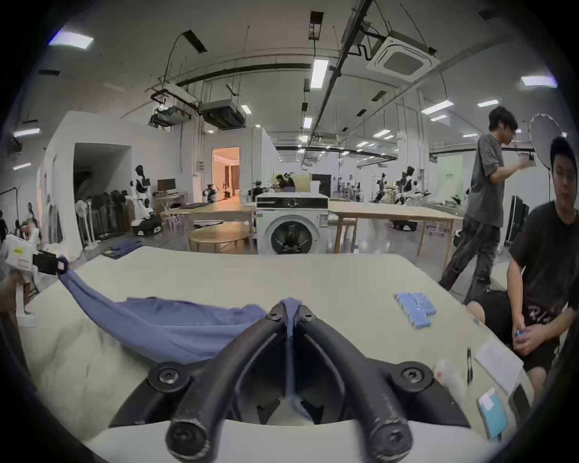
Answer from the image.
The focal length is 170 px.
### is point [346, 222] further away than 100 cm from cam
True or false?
true

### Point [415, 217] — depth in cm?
132

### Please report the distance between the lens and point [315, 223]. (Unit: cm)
136

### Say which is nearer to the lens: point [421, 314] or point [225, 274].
point [421, 314]

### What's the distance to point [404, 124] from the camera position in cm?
457

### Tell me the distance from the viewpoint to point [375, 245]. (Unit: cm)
273

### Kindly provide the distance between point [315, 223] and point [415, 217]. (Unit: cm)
96

